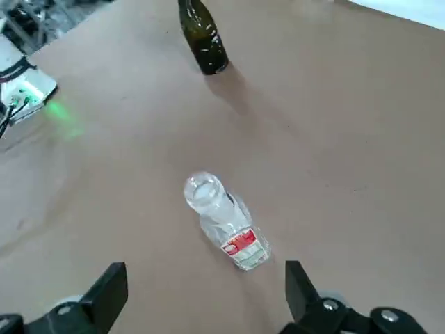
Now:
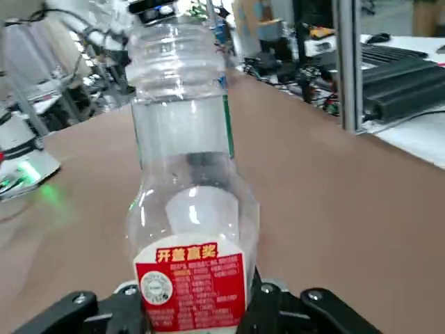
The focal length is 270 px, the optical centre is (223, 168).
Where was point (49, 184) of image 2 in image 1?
[54, 101]
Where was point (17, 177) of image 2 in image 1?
[23, 97]
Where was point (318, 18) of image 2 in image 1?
out of view
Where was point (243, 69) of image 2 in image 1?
out of view
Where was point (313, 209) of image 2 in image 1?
[299, 67]
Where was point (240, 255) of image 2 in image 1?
moved
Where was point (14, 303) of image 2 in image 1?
[81, 178]
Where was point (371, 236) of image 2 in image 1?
[343, 75]
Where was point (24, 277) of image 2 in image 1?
[78, 163]
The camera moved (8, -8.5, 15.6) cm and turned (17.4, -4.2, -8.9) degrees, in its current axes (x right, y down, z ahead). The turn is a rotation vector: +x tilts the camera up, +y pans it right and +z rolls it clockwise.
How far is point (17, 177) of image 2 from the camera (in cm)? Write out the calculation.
Match in image 1: (23, 97)
Lens distortion: small
Corrected for the turn = (23, 97) rotated by (-17.4, 4.2, 8.9) degrees = (66, 156)
Disparity in x = 66 - 17 = 49 px
Pixels from centre = 66 - 223 = -157 px
Depth = (focal length × move right - pixels from centre × move ahead) / disparity = (270 × 8 - (-157) × 15.6) / 49 = (2160 - (-2449.2)) / 49 = 4609.2 / 49 = 94.1 cm
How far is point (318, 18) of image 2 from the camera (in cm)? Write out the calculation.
Match in image 1: out of view, so can't triangulate
Estimated depth ≈ 119.3 cm
